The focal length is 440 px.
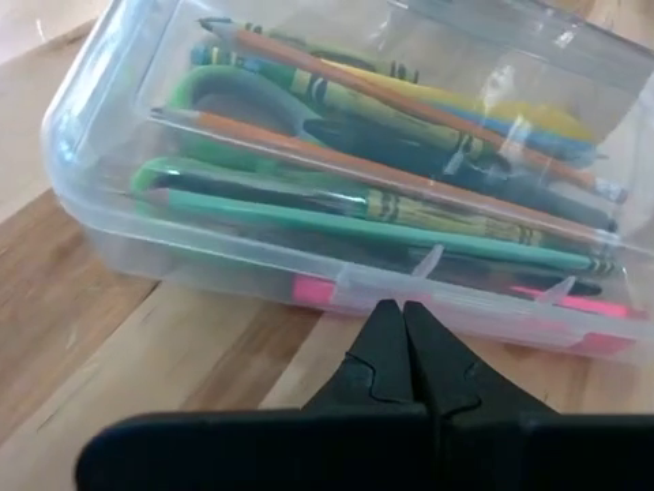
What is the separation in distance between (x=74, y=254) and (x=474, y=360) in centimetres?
12.2

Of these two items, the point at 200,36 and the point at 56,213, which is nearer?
the point at 56,213

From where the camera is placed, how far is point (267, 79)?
18.6 centimetres

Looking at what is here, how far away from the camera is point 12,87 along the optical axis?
0.16 metres

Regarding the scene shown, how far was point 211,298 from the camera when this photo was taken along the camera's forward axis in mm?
145

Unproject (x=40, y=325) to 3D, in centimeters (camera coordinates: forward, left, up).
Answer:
(12.9, 7.9, -2.2)

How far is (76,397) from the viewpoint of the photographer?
0.12m

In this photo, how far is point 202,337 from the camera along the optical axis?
0.455ft

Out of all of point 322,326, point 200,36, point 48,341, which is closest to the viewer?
point 48,341

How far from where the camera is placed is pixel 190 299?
14.3 cm

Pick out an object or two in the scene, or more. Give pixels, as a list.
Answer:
- pencils [379,209]

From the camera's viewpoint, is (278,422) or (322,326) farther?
(322,326)

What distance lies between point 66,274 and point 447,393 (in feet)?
0.39

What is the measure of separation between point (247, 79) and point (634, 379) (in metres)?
0.21

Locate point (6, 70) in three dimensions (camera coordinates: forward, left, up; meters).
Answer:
(0.162, 0.110, 0.060)

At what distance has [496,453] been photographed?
0.157 ft

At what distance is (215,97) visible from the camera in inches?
7.04

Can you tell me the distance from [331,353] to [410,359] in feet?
0.24
